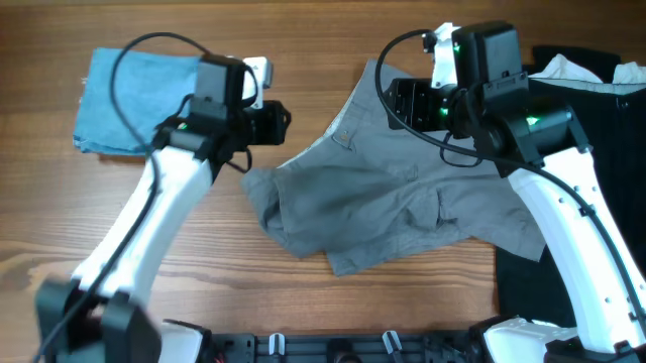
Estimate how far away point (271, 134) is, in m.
0.688
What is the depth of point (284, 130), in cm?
73.4
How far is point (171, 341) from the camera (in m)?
0.578
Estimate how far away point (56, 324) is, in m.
0.402
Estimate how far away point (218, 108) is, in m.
0.573
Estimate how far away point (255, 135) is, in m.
0.669
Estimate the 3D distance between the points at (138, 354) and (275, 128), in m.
0.365
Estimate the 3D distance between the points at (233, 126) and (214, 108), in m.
0.047
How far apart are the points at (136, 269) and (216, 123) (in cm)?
21.9
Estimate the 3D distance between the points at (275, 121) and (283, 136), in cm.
2.6
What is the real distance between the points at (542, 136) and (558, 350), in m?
0.219
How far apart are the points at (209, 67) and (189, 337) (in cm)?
37.1
